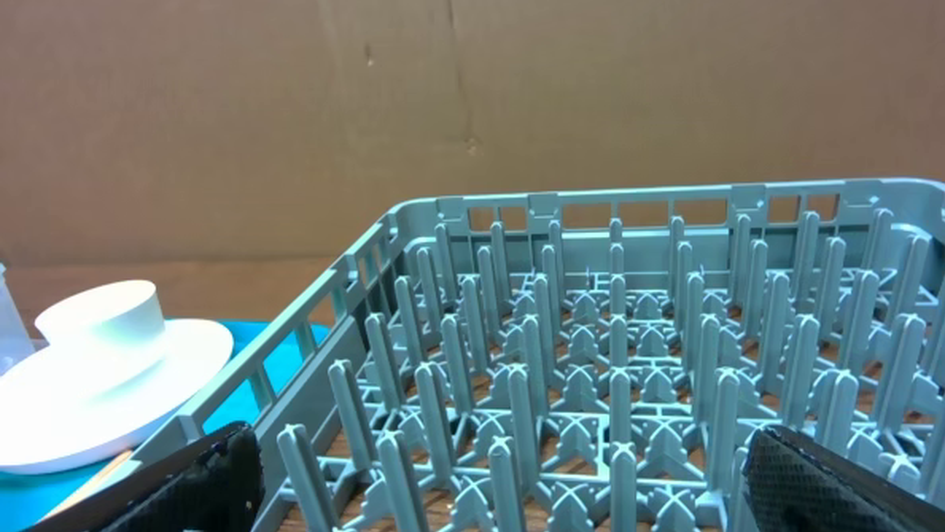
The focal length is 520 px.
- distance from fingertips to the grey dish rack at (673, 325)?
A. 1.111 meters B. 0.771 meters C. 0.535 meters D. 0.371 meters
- D
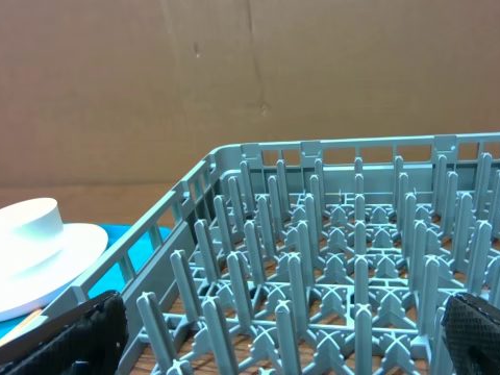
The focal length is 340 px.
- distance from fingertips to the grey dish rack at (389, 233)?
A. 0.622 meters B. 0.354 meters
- B
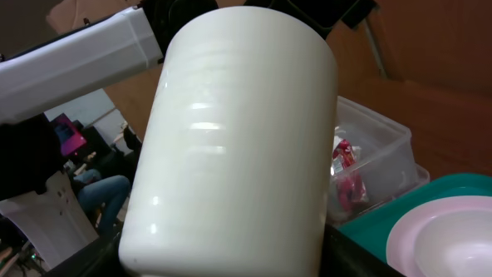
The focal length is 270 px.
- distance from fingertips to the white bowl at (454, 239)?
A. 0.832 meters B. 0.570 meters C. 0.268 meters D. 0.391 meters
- D
